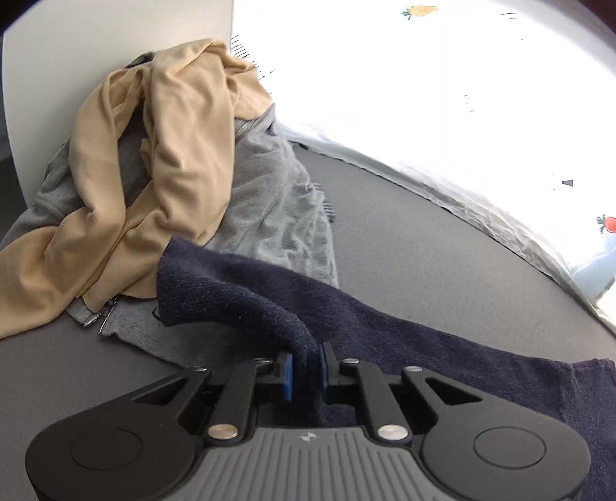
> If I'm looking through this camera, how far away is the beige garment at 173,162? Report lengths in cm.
Somewhere near 20.0 centimetres.
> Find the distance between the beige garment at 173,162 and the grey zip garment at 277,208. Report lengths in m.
Approximately 0.124 metres.
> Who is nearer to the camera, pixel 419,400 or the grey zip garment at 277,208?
Pixel 419,400, it seems.
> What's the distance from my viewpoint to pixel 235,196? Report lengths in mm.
Around 279 millimetres.
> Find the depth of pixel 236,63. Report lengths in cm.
Approximately 28.1 centimetres.
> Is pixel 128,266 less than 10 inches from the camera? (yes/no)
Yes
